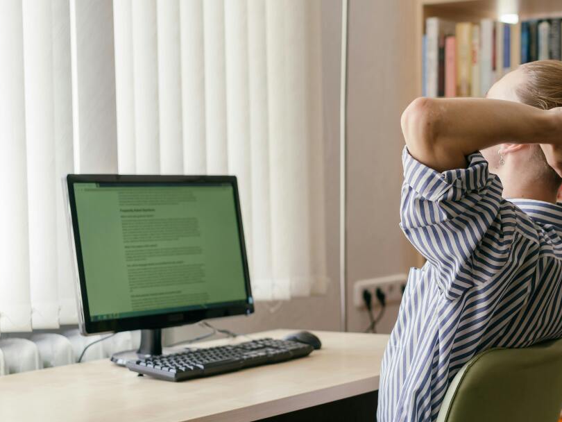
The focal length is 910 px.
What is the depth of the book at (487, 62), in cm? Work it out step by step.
Endpoints: (488, 19), (485, 94)
True span ≈ 24.9 cm
Apparent span = √((488 - 485)² + (94 - 19)²) = 75 px
Depth = focal length · true span / apparent span = 910 · 24.9 / 75 = 302.1 cm
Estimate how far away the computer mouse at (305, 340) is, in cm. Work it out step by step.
Endpoints: (287, 335), (321, 347)
True span ≈ 7.4 cm
Apparent span = √((321 - 287)² + (347 - 335)²) = 36 px
Depth = focal length · true span / apparent span = 910 · 7.4 / 36 = 187.1 cm
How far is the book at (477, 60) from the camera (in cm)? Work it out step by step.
Endpoints: (476, 24), (476, 96)
True span ≈ 24.1 cm
Apparent span = 96 - 24 = 72 px
Depth = focal length · true span / apparent span = 910 · 24.1 / 72 = 304.6 cm
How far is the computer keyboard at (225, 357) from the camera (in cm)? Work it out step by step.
Endpoints: (127, 368), (313, 347)
True span ≈ 34.1 cm
Apparent span = √((313 - 127)² + (368 - 347)²) = 187 px
Depth = focal length · true span / apparent span = 910 · 34.1 / 187 = 165.9 cm
